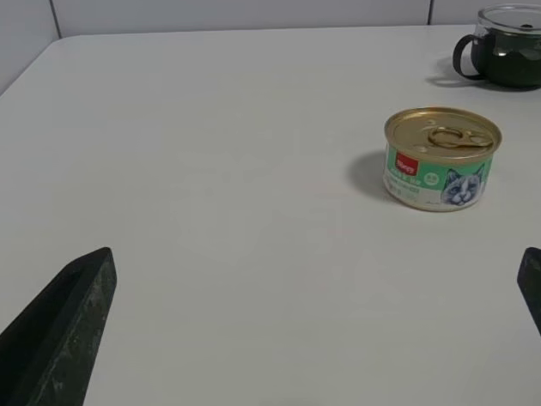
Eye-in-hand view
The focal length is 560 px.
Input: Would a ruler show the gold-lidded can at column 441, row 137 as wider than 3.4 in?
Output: No.
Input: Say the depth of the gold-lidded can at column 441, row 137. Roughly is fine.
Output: About 0.33 m.
